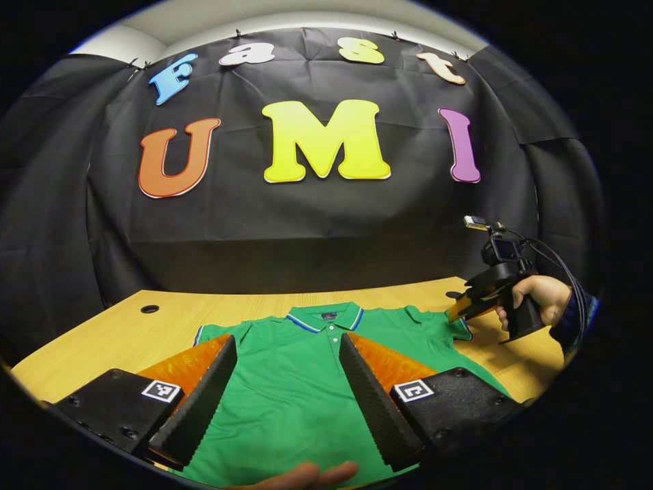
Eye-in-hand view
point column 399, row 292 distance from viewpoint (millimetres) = 556
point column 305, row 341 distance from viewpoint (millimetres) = 331
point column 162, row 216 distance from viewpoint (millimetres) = 501
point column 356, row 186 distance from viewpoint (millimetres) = 556
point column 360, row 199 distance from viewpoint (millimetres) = 557
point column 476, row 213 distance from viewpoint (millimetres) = 574
